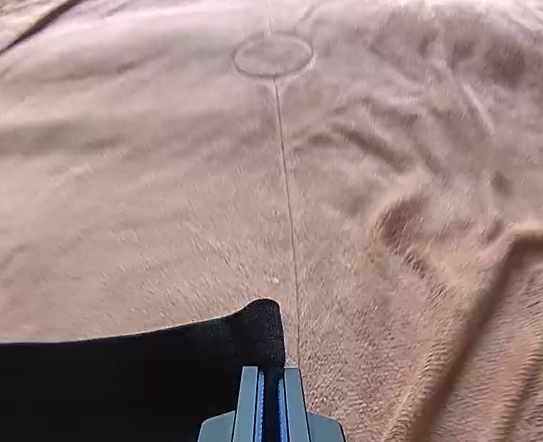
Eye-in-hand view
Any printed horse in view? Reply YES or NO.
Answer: NO
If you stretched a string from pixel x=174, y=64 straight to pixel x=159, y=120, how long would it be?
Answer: ~70 mm
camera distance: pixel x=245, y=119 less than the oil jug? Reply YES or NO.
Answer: I don't see any oil jug in this image.
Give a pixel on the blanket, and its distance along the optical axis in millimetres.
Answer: x=419, y=181, 229 mm
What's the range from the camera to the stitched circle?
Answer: Its depth is about 318 mm.
